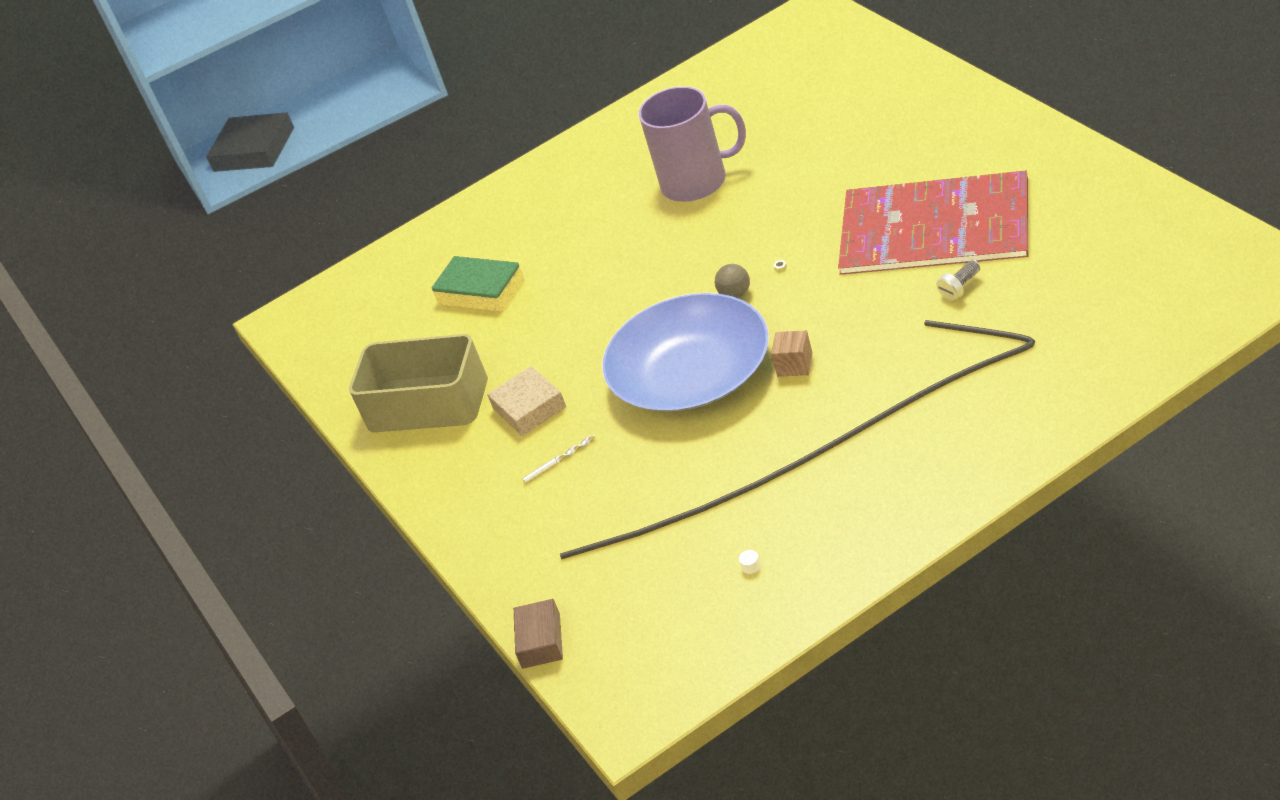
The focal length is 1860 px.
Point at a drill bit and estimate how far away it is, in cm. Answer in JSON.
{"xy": [556, 460], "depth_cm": 194.3}
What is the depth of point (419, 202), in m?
3.562
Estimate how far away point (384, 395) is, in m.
2.012
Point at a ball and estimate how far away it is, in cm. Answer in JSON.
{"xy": [732, 280], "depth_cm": 204.0}
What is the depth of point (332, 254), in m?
3.508
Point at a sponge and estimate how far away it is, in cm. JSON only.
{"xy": [478, 283], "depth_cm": 216.0}
